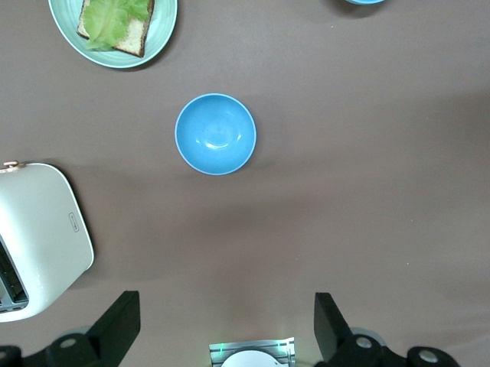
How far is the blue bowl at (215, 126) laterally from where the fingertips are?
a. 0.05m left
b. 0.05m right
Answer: a
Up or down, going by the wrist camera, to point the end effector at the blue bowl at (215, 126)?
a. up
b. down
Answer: a
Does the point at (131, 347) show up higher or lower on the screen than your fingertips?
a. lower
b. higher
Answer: a
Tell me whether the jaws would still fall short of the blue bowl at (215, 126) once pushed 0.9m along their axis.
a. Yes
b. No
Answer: b
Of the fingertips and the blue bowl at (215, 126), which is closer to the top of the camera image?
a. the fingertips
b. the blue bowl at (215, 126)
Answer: b
